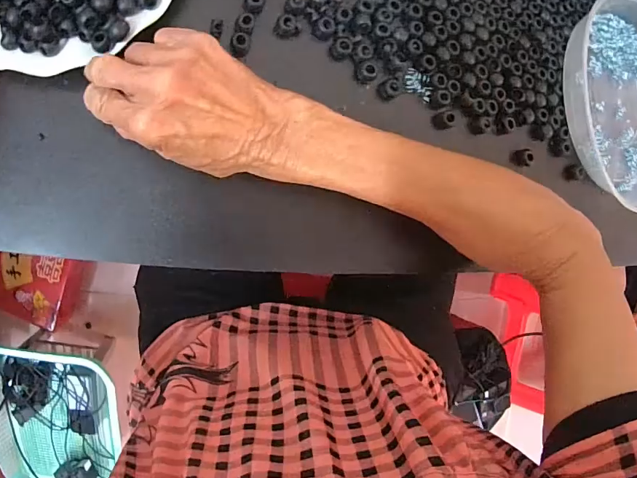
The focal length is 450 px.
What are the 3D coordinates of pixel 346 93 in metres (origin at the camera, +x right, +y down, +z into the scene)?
(0.022, -0.113, 0.336)

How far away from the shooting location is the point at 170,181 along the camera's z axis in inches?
14.10

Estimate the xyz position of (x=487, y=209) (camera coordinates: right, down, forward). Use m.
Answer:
(0.103, -0.016, 0.261)

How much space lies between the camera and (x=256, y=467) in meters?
0.239

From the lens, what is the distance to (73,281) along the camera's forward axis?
883 mm

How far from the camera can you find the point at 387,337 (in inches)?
17.59

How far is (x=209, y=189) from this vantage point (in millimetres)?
372

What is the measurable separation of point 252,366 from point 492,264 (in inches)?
8.05

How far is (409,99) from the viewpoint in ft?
1.100

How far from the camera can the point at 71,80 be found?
262mm

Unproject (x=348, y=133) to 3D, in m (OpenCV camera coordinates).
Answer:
(0.017, -0.062, 0.257)

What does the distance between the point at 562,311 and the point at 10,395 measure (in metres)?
0.974

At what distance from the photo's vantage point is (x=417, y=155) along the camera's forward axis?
260 mm

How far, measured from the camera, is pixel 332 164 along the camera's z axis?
25.7 centimetres
